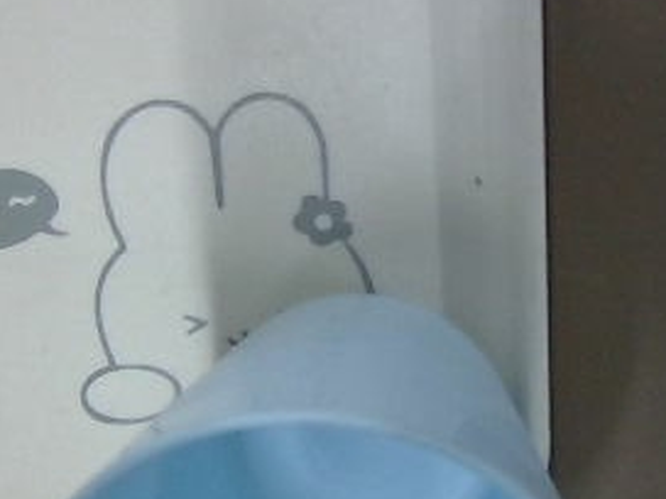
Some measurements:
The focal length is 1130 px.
Prompt: how about the spot at (243, 387), is it farther than 32 centimeters from the camera
Yes or no?
Response: No.

Prompt: distance from camera to the spot at (72, 385), in cm? Leave out the unit.
Response: 22.4

Prompt: Depth-wise, which is further back, the spot at (356, 414) or the spot at (184, 319)?
Response: spot at (184, 319)

Prompt: Estimate how far the spot at (277, 47) lies from the spot at (356, 414) in the physical scene. I need it in cm. Leave out the unit.
Response: 8.4

Prompt: The spot at (388, 145) is how far from the camera, in cm? Leave out the unit.
Response: 20.5

Prompt: Compute the depth of the spot at (199, 355) in camera coordinates. I need it in cm. Leave out the unit.
Response: 22.0

